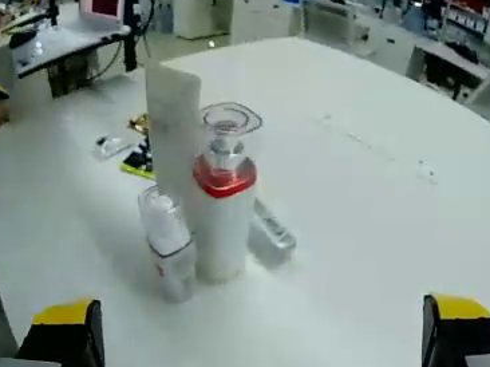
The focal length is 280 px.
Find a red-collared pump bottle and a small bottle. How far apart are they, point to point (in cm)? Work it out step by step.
Red-collared pump bottle: at (226, 172), depth ≈ 18.3 cm
Small bottle: at (169, 239), depth ≈ 18.3 cm
Offset across the image ≈ 6.0 cm
Depth offset = 18.3 - 18.3 = 0.0 cm
Total distance = √(offset across the image² + depth offset²) = √(6.0² + 0.0²) = 6.0 cm
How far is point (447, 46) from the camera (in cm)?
237.6
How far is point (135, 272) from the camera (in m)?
0.26
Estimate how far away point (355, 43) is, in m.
1.93
